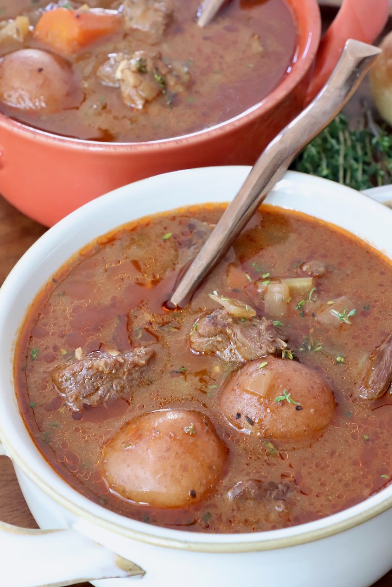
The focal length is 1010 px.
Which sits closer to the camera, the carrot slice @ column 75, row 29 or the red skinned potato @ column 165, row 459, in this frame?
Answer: Depth-wise, of the carrot slice @ column 75, row 29 and the red skinned potato @ column 165, row 459, the nearer is the red skinned potato.
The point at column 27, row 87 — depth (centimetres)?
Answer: The camera is separated from the point at column 27, row 87 by 40.8 cm.
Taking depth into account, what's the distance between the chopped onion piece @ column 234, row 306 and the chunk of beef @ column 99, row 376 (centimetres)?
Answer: The chopped onion piece @ column 234, row 306 and the chunk of beef @ column 99, row 376 are 5.5 cm apart.
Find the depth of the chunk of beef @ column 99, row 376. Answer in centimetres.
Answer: The distance from the camera to the chunk of beef @ column 99, row 376 comes out to 32.6 cm.
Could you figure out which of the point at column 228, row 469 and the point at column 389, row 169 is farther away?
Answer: Of the point at column 228, row 469 and the point at column 389, row 169, the more remote from the camera is the point at column 389, row 169.
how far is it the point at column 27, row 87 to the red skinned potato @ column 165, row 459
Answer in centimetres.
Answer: Taking depth into account, the point at column 27, row 87 and the red skinned potato @ column 165, row 459 are 17.8 cm apart.
